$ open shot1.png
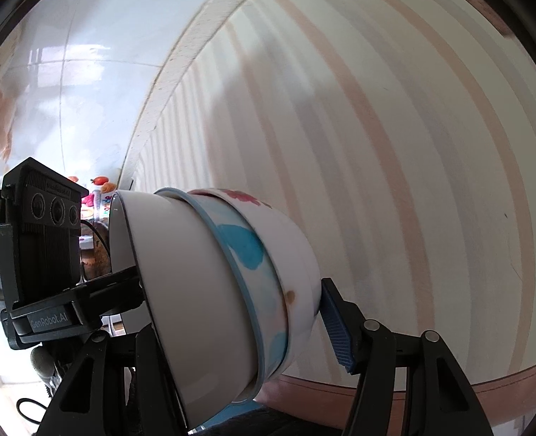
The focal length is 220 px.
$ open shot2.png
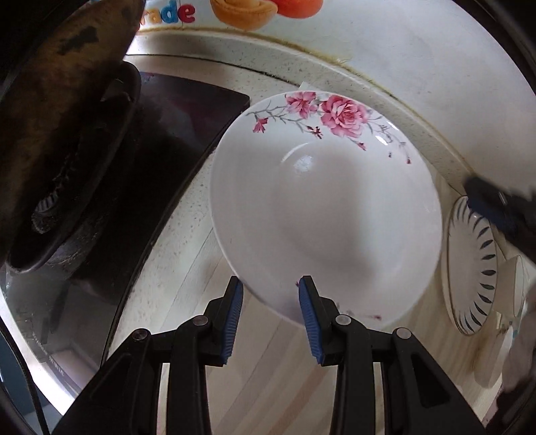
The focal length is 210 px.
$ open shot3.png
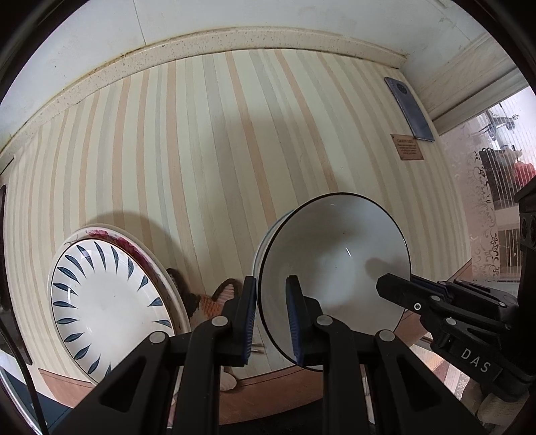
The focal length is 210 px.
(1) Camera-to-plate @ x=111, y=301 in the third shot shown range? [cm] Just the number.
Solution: 17.9
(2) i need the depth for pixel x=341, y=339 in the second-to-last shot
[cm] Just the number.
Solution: 6.7
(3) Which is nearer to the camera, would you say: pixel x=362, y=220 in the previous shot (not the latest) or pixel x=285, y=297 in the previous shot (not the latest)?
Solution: pixel x=285, y=297 in the previous shot (not the latest)
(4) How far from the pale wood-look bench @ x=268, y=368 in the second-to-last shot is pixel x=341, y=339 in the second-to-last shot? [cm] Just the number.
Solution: 11.8
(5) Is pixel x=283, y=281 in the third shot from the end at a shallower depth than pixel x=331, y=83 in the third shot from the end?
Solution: Yep
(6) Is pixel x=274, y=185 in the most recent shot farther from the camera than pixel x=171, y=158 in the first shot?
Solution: Nope
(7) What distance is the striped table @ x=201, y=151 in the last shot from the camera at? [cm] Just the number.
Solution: 22.6
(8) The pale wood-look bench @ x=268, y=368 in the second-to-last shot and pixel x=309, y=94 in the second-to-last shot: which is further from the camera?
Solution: pixel x=309, y=94 in the second-to-last shot
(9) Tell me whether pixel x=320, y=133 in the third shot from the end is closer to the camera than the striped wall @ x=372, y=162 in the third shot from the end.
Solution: Nope
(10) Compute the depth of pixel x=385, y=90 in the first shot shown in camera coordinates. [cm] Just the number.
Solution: 11.5
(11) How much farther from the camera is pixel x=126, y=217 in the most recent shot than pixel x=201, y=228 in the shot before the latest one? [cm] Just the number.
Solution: 3.2
